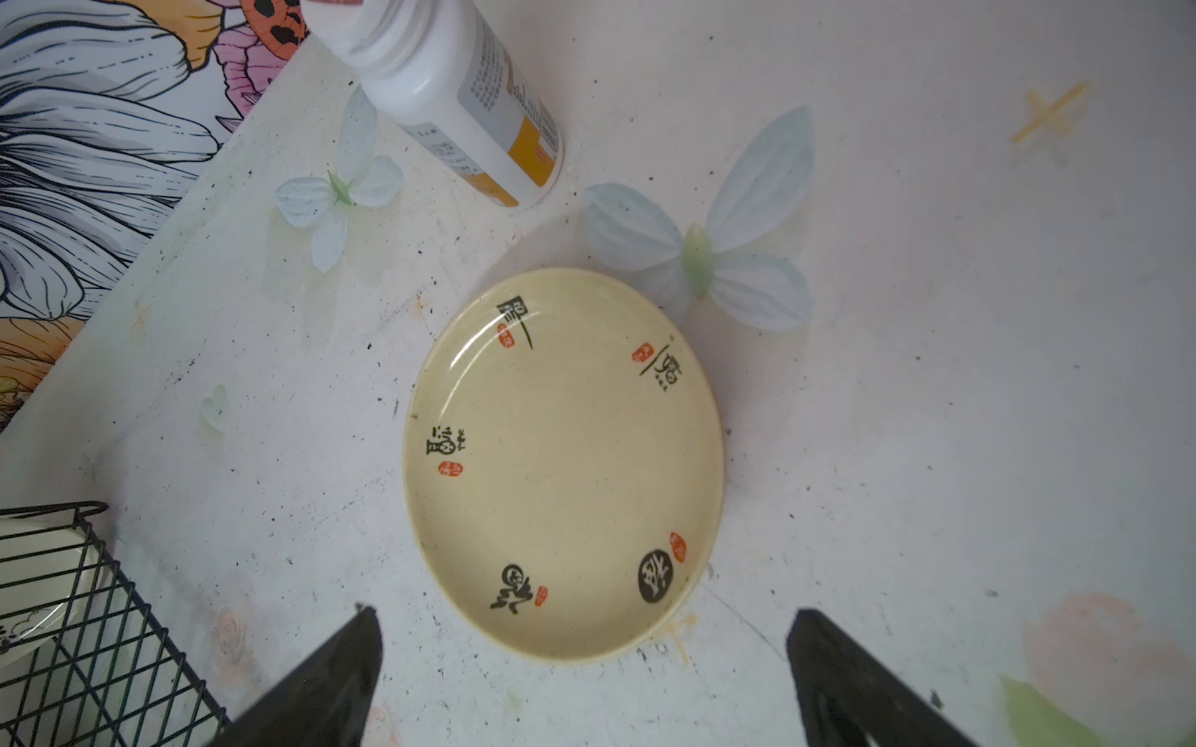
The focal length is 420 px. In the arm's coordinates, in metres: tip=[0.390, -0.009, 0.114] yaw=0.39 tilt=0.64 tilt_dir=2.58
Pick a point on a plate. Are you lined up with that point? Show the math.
Plate: at (567, 455)
Where the gripper would land, going straight down: (659, 539)
Error right in the picture ≈ -0.045 m
Error up in the picture ≈ 0.028 m
Picture right, in the arm's axes = (cos(yaw), sin(yaw)) = (cos(0.39), sin(0.39)) = (0.925, 0.380)
Picture up, in the arm's axes = (-sin(yaw), cos(yaw)) = (-0.380, 0.925)
Move = error right · picture right + error up · picture up = -0.045 · (0.925, 0.380) + 0.028 · (-0.380, 0.925) = (-0.052, 0.009) m
New position = tip + move = (0.390, -0.009) + (-0.052, 0.009) = (0.338, 0.000) m
Length of the move = √((-0.052)² + 0.009²) = 0.053 m
Lined up (within 0.02 m)? 0.053 ≥ 0.02, so no
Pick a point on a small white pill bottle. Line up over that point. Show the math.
Small white pill bottle: at (433, 66)
Where the gripper would land, going straight down: (659, 539)
Error right in the picture ≈ -0.061 m
Error up in the picture ≈ 0.157 m
Picture right, in the arm's axes = (cos(yaw), sin(yaw)) = (cos(0.39), sin(0.39)) = (0.925, 0.380)
Picture up, in the arm's axes = (-sin(yaw), cos(yaw)) = (-0.380, 0.925)
Move = error right · picture right + error up · picture up = -0.061 · (0.925, 0.380) + 0.157 · (-0.380, 0.925) = (-0.116, 0.122) m
New position = tip + move = (0.390, -0.009) + (-0.116, 0.122) = (0.274, 0.113) m
Length of the move = √((-0.116)² + 0.122²) = 0.168 m
Lined up before the move (within 0.02 m)? 0.168 ≥ 0.02, so no
